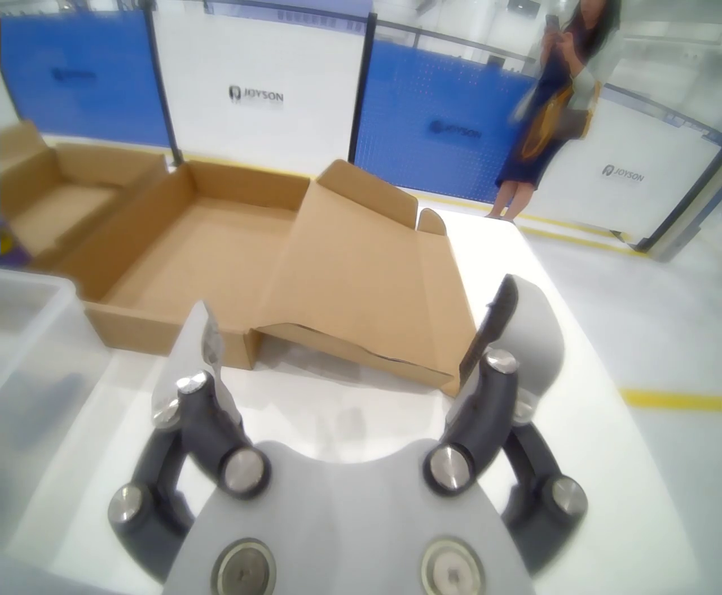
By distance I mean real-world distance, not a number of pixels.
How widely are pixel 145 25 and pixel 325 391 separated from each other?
8.989ft

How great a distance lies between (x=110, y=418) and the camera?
0.230 m

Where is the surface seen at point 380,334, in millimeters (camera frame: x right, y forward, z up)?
(30, 297, -51)

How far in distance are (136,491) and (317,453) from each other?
0.650ft

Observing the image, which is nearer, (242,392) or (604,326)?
(242,392)

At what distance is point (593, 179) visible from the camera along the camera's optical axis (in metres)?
2.255

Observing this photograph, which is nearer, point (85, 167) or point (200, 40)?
point (85, 167)

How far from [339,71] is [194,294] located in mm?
2113

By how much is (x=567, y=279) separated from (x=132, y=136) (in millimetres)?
3816

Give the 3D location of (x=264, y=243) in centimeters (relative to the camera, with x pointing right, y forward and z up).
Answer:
(-13.8, 42.4, 7.0)

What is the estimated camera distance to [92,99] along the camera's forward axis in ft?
6.602

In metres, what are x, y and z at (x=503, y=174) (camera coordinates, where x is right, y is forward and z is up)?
(1.163, 2.019, 0.872)

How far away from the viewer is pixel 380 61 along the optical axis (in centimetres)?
175.3

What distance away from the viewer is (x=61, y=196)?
1.430ft

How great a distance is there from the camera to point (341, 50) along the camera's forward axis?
5.669ft

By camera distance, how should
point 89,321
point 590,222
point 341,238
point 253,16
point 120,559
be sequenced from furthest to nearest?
point 590,222
point 253,16
point 341,238
point 89,321
point 120,559

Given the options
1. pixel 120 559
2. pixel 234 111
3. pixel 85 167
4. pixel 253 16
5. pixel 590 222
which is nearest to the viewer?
pixel 120 559

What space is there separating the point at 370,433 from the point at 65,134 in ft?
11.852

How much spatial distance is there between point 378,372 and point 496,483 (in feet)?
0.488

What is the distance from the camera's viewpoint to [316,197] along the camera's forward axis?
16.76 inches

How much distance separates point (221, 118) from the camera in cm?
207.2

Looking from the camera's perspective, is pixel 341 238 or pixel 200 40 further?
pixel 200 40

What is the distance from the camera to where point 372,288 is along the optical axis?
341mm
